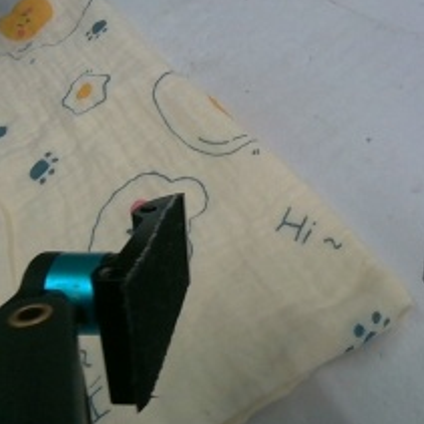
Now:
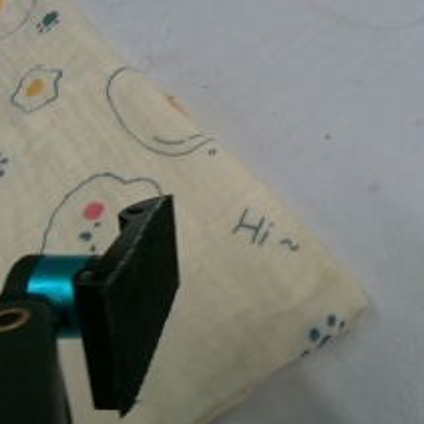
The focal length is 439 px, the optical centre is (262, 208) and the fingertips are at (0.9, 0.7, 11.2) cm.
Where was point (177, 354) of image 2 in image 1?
[222, 346]
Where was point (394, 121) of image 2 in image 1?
out of view
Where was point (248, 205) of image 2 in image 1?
[291, 204]
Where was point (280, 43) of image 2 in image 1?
[320, 48]
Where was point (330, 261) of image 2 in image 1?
[373, 260]
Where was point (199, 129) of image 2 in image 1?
[243, 130]
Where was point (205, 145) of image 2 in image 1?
[249, 146]
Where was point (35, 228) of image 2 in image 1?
[83, 223]
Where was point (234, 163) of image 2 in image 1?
[276, 163]
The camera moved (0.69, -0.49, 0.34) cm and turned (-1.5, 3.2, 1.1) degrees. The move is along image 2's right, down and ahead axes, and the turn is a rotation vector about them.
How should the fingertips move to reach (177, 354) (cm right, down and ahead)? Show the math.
Match in image 1: (222, 346)
Lens distortion: small
Corrected for the turn = (222, 346) rotated by (1.5, -3.2, -1.1) degrees = (200, 335)
Parallax in x = 200 - 177 = 23 px
Pixels from centre = 200 - 262 = -62 px
Depth = (focal length × move right - pixels from centre × move ahead) / parallax = (439 × 0.69 - (-62) × 0.34) / 23 = (302.91 - (-21.08)) / 23 = 323.99 / 23 = 14.1 cm
Right of the camera = (x - centre x) × depth / focal length = (177 - 262) × 14.1 / 439 = -2.7 cm
Down from the camera = (y - centre y) × depth / focal length = (354 - 208) × 14.1 / 439 = 4.7 cm
From the fingertips = (right, down, depth) - fingertips = (-2.7, 4.7, 14.1) - (0.9, 0.7, 11.2) = (-3.6, 4.0, 2.9) cm
If I closed now, would that point be between the fingertips? no
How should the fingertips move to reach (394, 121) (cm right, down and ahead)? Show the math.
Match in image 1: out of view, so can't triangulate
Estimated depth ≈ 18.3 cm
Right of the camera = (x - centre x) × depth / focal length = (394 - 262) × 18.3 / 439 = 5.5 cm
Down from the camera = (y - centre y) × depth / focal length = (121 - 208) × 18.3 / 439 = -3.6 cm
From the fingertips = (right, down, depth) - fingertips = (5.5, -3.6, 18.3) - (0.9, 0.7, 11.2) = (4.6, -4.3, 7.1) cm
If I closed now, would that point be between the fingertips? no
